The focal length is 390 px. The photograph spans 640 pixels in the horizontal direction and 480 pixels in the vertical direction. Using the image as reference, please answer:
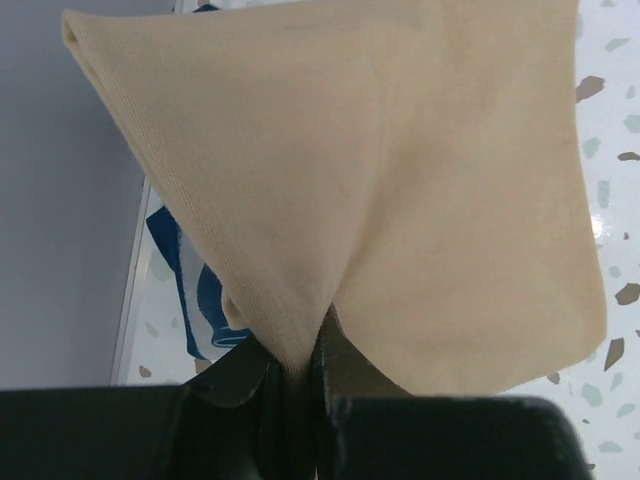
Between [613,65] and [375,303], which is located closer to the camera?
[375,303]

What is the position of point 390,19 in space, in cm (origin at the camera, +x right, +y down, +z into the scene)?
(3.6, -12.7, 22.0)

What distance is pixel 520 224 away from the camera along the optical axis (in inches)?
9.70

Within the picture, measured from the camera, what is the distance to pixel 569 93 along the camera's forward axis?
0.803 ft

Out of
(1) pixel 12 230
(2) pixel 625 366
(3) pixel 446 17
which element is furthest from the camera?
(2) pixel 625 366

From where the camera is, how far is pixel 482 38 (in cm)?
23.0

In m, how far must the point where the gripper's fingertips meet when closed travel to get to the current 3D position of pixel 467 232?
0.135

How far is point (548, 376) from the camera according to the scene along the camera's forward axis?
28.7 centimetres

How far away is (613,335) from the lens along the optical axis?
10.95 inches

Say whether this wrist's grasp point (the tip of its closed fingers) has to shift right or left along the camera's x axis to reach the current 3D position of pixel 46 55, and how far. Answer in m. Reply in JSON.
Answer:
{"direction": "left", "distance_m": 0.119}

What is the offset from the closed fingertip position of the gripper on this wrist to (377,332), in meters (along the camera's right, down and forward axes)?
(0.038, 0.028, 0.079)

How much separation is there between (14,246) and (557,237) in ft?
1.021

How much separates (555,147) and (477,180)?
6.1 cm

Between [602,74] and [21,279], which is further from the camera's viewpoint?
[602,74]

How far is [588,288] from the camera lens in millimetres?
260

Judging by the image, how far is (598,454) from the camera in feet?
0.969

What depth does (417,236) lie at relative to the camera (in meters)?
0.232

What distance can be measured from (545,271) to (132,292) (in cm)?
29.5

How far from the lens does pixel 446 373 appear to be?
0.782 ft

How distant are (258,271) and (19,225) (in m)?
0.155

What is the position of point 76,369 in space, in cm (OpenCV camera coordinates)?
(-17.4, 8.8, 26.9)

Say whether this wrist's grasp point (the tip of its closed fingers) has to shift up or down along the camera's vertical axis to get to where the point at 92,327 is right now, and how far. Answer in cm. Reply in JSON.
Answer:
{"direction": "down", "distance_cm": 3.5}

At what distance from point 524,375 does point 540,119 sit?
166 mm

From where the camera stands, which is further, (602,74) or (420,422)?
(602,74)

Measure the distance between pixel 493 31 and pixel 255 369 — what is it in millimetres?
243

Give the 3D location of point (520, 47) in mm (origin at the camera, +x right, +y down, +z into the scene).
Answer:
(118, -119, 235)

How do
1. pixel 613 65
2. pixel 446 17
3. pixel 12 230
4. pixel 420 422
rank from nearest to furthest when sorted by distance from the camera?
1. pixel 420 422
2. pixel 12 230
3. pixel 446 17
4. pixel 613 65
